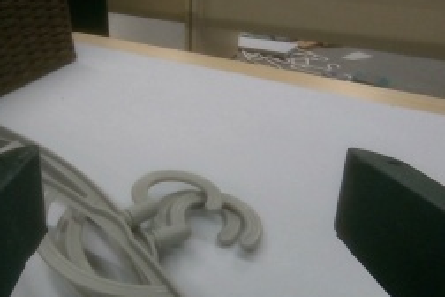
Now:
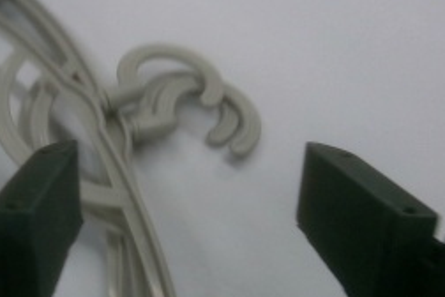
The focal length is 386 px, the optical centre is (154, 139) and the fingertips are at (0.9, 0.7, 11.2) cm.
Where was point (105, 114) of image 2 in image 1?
[130, 227]
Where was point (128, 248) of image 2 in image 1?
out of view
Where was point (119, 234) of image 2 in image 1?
out of view
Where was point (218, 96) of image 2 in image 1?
[219, 203]
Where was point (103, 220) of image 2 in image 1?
out of view
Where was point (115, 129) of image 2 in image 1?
[141, 241]
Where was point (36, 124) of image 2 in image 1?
[71, 249]
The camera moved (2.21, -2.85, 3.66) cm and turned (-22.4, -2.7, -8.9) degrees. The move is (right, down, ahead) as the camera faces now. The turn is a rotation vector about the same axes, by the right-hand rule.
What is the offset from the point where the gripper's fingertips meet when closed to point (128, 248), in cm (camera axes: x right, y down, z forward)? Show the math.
Same point in image 1: out of view, so can't triangulate
Depth by eye ≈ 18.3 cm
Right of the camera = (x - centre x) · depth / focal length = (128 - 154) · 18.3 / 386 = -1.2 cm
Down from the camera = (y - centre y) · depth / focal length = (248 - 139) · 18.3 / 386 = 5.2 cm
From the fingertips = (right, down, depth) - fingertips = (-1.2, 5.2, 18.3) - (0.9, 0.7, 11.2) = (-2.1, 4.5, 7.1) cm
Would the fingertips close on that exact spot? no
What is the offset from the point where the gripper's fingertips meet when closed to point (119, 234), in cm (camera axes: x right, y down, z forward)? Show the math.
Same point in image 1: out of view, so can't triangulate
Depth by eye ≈ 18.4 cm
Right of the camera = (x - centre x) · depth / focal length = (119 - 154) · 18.4 / 386 = -1.7 cm
Down from the camera = (y - centre y) · depth / focal length = (234 - 139) · 18.4 / 386 = 4.5 cm
From the fingertips = (right, down, depth) - fingertips = (-1.7, 4.5, 18.4) - (0.9, 0.7, 11.2) = (-2.6, 3.8, 7.2) cm
Would the fingertips close on that exact spot? no
